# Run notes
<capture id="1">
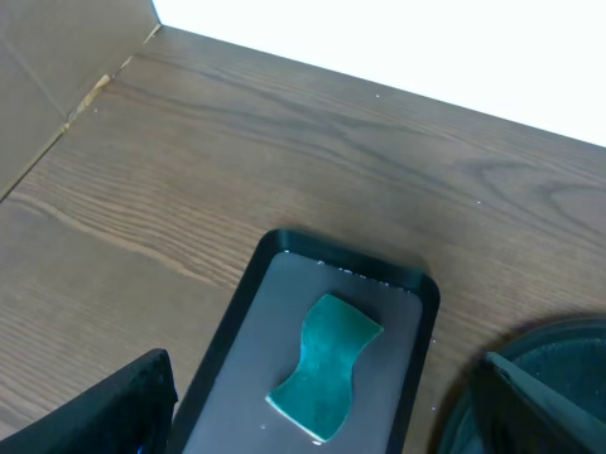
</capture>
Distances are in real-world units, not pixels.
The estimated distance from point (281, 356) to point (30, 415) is 24.2 centimetres.
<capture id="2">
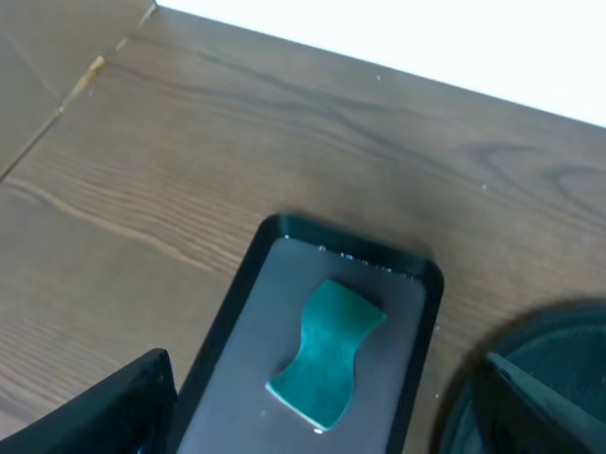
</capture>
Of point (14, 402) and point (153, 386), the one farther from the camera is point (14, 402).
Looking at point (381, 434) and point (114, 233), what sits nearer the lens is point (381, 434).
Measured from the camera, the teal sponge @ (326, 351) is 36.6 centimetres away.
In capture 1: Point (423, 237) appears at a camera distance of 46.1 centimetres.
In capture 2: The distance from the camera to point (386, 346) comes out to 39.0 centimetres.
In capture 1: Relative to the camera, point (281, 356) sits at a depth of 40.5 centimetres.
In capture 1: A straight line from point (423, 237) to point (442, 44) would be 23.4 centimetres long.
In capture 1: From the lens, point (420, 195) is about 48.7 centimetres away.
